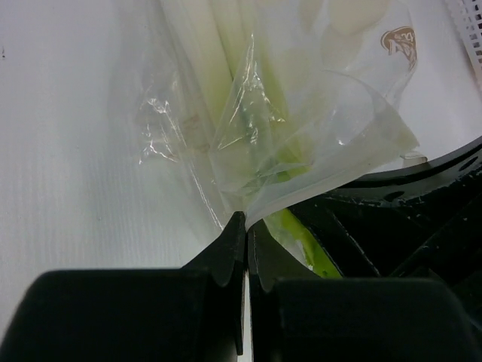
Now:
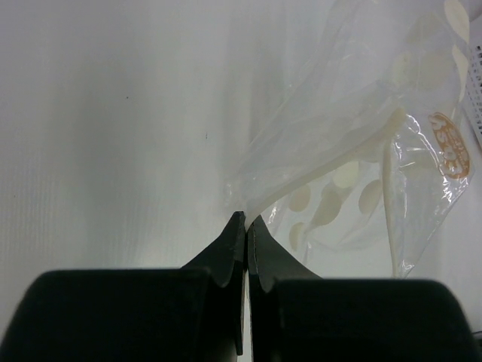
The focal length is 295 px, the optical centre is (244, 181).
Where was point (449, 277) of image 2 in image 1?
hidden
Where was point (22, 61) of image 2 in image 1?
out of view
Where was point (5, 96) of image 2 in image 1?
out of view
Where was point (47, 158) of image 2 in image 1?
out of view
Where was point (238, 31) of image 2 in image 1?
out of view
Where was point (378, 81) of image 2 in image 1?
out of view
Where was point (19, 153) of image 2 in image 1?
out of view
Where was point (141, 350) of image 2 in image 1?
on the gripper
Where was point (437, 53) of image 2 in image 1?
out of view
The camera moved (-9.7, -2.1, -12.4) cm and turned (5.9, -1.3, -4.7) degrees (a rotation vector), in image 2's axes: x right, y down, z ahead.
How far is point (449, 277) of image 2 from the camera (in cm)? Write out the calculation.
In image 1: hidden, so can't triangulate
Depth ≈ 47.0 cm
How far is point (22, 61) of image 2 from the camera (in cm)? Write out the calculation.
In image 1: out of view, so can't triangulate
Depth ≈ 25.1 cm
